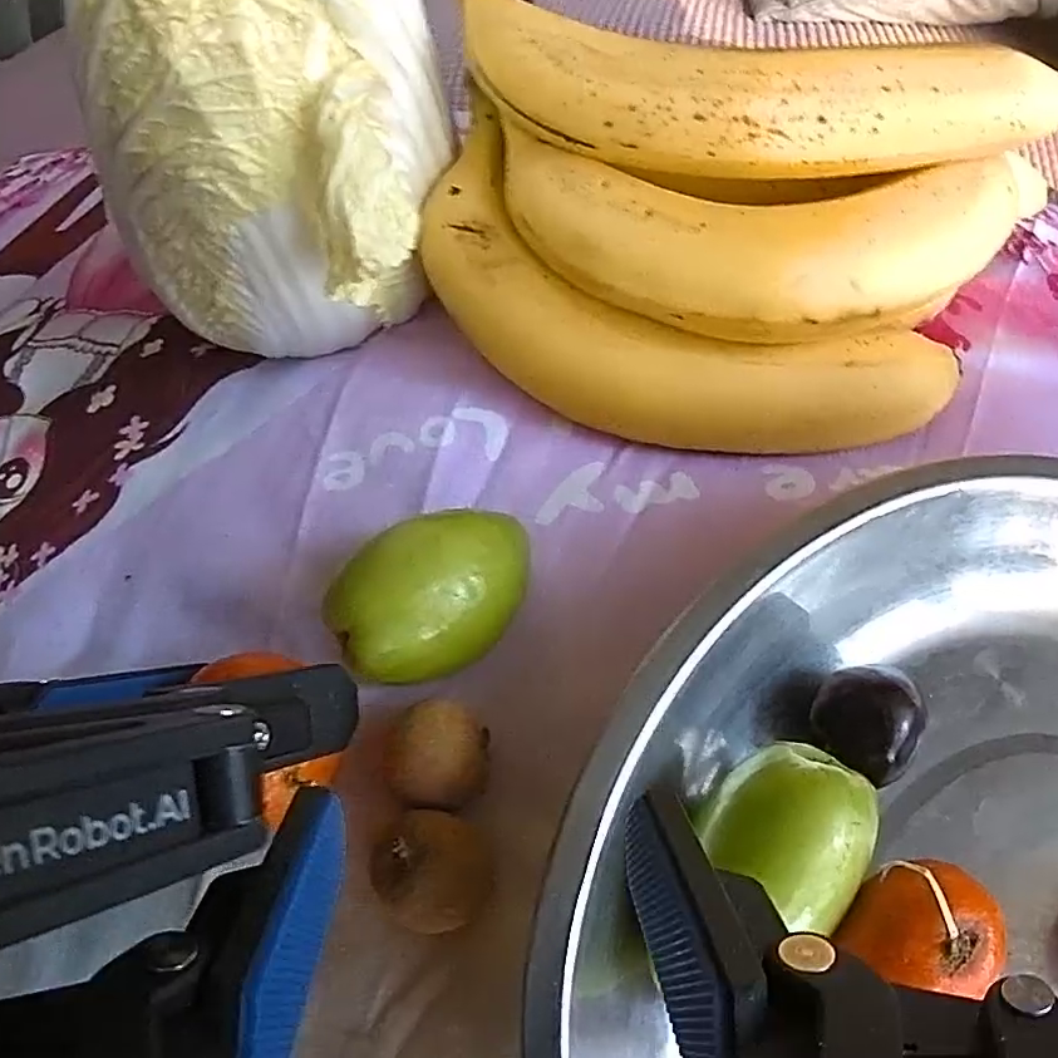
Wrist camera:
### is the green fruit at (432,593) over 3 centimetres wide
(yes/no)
yes

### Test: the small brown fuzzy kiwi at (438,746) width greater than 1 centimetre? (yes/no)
yes

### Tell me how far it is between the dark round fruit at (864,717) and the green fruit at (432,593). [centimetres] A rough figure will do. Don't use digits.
ten centimetres

